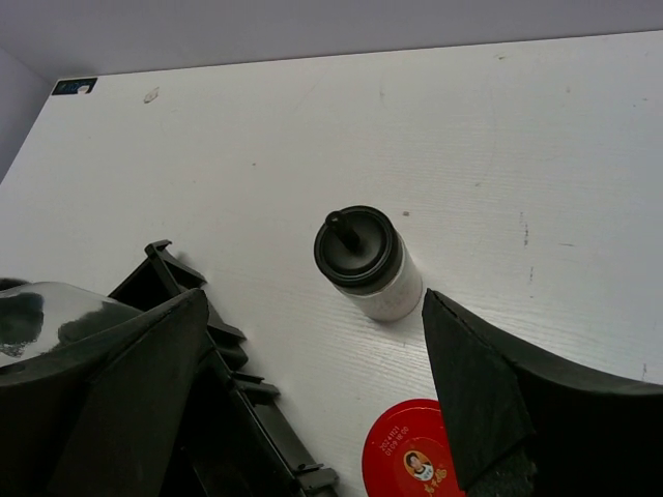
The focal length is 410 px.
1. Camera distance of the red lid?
204 mm
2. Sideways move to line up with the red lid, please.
Right: 44 mm
